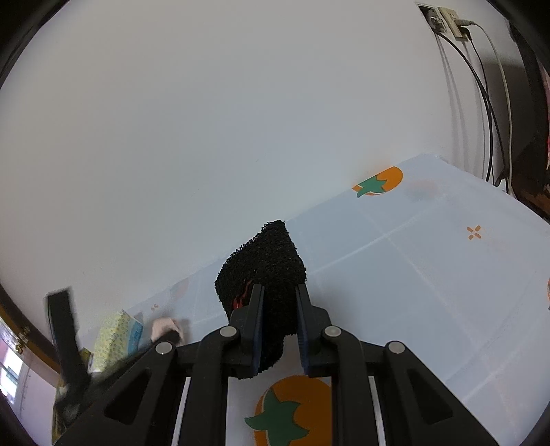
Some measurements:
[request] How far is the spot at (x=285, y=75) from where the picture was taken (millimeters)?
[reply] 214 millimeters
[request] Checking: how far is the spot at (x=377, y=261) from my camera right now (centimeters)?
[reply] 19.5 centimeters
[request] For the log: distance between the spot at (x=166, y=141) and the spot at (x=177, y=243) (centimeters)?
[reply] 16.0 centimeters
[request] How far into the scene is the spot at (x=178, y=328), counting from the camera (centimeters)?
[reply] 25.1 centimeters
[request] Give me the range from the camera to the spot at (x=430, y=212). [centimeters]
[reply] 19.9 centimeters
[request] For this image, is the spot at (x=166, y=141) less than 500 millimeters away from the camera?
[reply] yes
